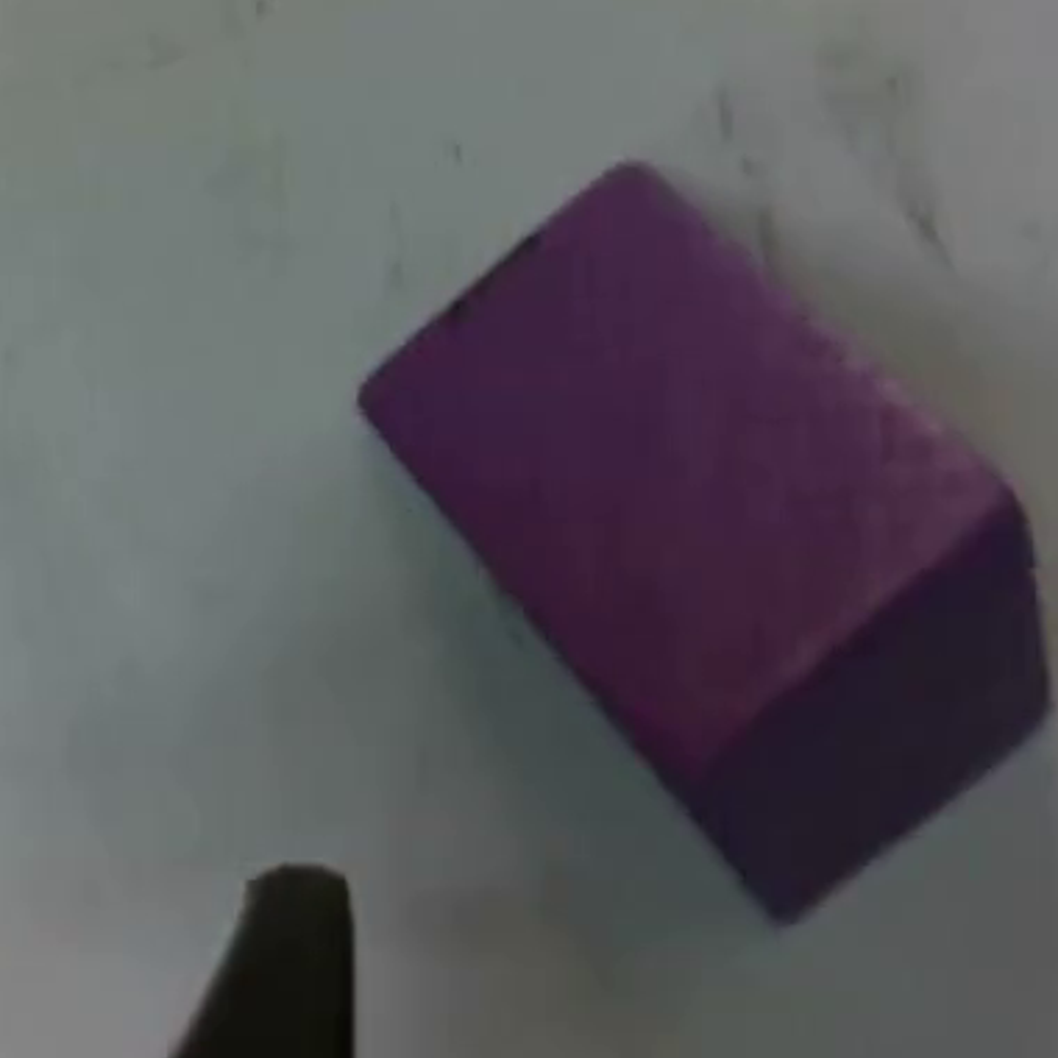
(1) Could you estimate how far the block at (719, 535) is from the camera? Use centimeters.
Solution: 12.1 cm
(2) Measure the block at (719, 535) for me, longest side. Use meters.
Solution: 0.061 m
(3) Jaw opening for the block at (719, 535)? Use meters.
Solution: 0.030 m
